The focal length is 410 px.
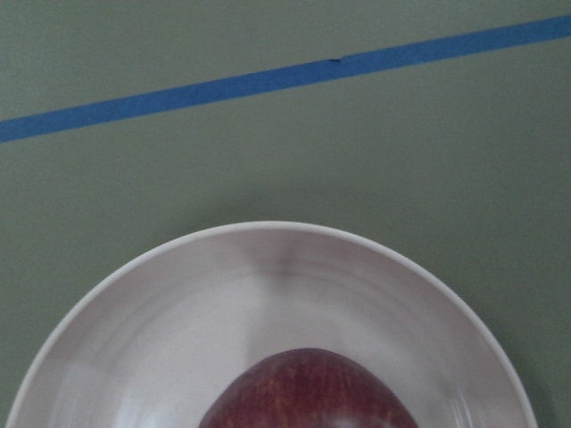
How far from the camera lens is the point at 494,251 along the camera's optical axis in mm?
178

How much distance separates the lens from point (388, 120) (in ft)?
0.604

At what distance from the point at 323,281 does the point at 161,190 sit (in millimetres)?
81

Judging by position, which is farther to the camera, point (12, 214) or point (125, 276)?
point (12, 214)

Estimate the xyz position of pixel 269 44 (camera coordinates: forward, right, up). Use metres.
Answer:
(0.188, -0.007, 0.078)

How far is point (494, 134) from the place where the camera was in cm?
18.3

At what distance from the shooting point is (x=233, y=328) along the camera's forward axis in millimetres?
175

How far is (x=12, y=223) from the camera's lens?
185 millimetres

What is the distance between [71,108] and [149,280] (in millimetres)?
90

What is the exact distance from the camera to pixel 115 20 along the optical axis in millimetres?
191

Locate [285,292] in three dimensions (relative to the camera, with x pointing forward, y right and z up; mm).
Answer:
(173, 0, -32)

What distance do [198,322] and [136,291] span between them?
0.029 meters

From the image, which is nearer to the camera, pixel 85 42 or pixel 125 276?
pixel 125 276

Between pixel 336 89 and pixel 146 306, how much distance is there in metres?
0.123

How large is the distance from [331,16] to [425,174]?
0.273 ft

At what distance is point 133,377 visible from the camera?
173 mm

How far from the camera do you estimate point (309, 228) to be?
0.156m

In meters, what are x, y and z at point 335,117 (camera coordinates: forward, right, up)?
(0.185, 0.022, 0.044)

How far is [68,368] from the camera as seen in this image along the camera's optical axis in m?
0.161

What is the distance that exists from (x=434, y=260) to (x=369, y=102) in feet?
0.245

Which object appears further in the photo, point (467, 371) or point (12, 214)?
point (12, 214)
